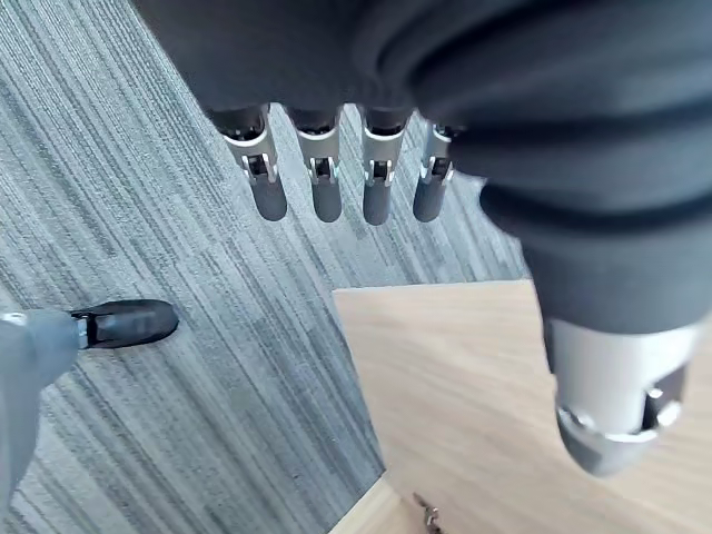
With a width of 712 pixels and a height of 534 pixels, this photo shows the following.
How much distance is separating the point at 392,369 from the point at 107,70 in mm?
635

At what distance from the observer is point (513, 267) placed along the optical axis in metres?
1.039

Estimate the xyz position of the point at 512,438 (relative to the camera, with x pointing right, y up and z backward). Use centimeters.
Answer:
(15.0, -16.6, -34.6)

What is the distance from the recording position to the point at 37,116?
0.476 metres

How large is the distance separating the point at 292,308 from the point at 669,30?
2.146 feet

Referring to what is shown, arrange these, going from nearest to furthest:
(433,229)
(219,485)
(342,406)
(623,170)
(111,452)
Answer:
(623,170), (111,452), (219,485), (342,406), (433,229)

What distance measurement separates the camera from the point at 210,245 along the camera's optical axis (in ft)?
1.925

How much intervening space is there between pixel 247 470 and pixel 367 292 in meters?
0.396

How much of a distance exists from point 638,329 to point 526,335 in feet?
0.873

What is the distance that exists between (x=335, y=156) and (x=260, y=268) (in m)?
0.520

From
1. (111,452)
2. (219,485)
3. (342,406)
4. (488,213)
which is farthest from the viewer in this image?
(342,406)

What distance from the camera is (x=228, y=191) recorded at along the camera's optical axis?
23.84 inches

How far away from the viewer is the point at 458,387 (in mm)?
391

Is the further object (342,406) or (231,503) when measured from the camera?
(342,406)

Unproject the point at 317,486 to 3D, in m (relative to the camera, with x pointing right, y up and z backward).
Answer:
(-0.094, -0.414, -0.666)

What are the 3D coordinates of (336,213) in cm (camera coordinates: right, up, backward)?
(-1.5, 3.3, -17.7)

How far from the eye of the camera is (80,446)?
0.481m

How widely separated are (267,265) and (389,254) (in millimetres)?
289

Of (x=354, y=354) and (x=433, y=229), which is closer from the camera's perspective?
(x=354, y=354)

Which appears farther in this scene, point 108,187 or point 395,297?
point 108,187

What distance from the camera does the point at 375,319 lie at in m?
0.500

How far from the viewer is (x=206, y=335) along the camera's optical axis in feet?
1.886

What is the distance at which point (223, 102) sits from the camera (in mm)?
72
